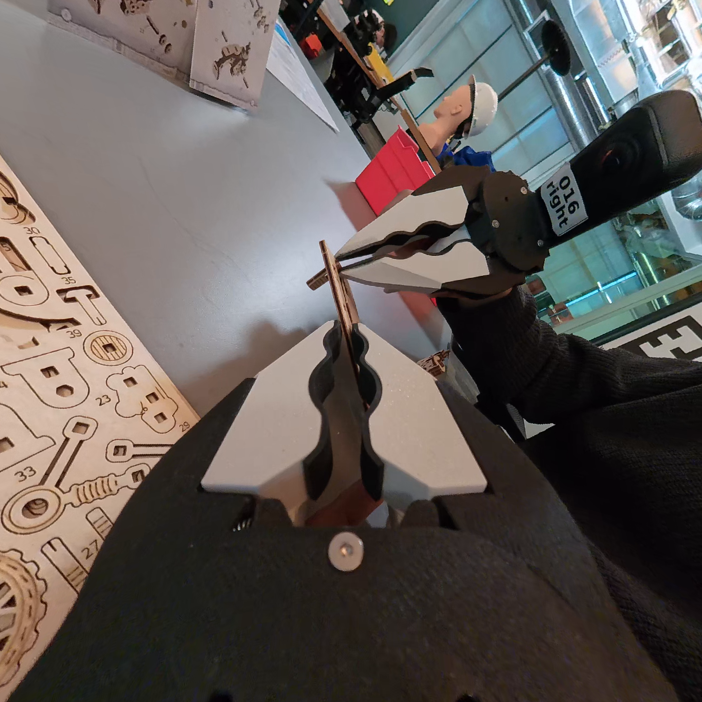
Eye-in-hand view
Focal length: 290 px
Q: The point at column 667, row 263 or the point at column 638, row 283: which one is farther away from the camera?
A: the point at column 638, row 283
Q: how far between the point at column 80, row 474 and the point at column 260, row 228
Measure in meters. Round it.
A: 0.2 m
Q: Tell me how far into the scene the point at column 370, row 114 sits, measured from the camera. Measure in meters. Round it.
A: 3.3 m
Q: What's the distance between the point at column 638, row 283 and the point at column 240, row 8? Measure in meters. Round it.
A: 6.8 m
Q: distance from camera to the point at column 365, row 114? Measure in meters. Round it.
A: 3.3 m
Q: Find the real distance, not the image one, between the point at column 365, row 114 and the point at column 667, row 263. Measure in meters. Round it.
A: 4.5 m
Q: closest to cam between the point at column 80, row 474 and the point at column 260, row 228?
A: the point at column 80, row 474
